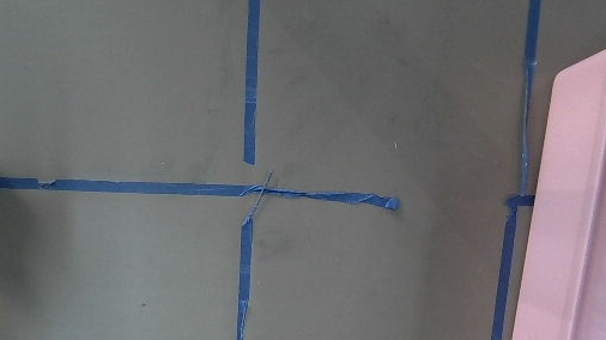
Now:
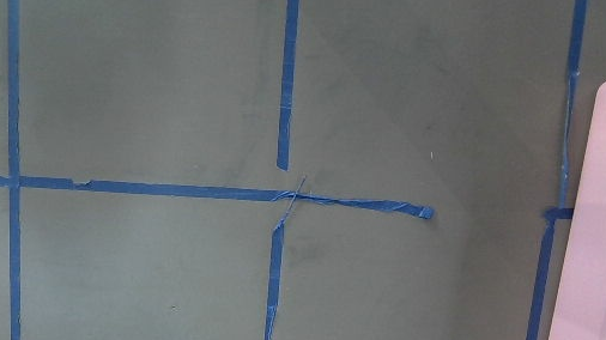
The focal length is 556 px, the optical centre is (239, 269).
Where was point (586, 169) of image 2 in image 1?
[545, 157]
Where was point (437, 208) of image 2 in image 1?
[403, 199]
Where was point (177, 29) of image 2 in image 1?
[139, 25]
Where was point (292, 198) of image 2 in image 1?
[260, 192]
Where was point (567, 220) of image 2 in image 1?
[528, 207]
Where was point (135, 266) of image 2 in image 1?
[105, 265]
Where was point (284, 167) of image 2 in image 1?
[251, 161]
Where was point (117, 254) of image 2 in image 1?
[86, 253]
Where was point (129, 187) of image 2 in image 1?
[96, 185]
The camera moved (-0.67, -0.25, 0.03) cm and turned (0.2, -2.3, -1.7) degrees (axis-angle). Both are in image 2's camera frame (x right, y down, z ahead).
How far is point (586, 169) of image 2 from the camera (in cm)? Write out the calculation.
In image 1: (545, 157)
Lens distortion: small
With the camera's turn undone = (545, 157) rotated by (-0.2, 2.3, 1.7) degrees = (578, 166)
Shift in x = 578 − 586 = -8 px, too small to triangulate
Depth by eye ≈ 46.5 cm
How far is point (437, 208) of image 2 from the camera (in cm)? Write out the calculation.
In image 1: (403, 199)
Lens distortion: small
With the camera's turn undone = (403, 199) rotated by (-0.2, 2.3, 1.7) degrees = (430, 205)
Shift in x = 430 − 437 = -7 px, too small to triangulate
Depth by eye ≈ 48.8 cm
